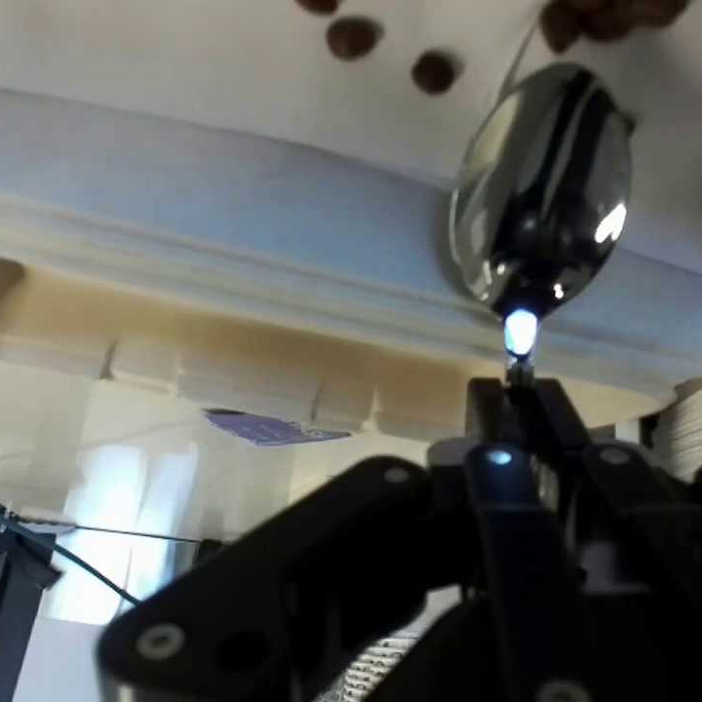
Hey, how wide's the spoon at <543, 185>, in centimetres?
It's about 3.7cm across.

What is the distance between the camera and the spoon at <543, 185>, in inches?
5.5in or so.

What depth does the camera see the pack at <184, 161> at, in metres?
Somewhere near 0.154m.

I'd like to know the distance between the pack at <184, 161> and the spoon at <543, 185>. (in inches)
The distance is about 3.0in.

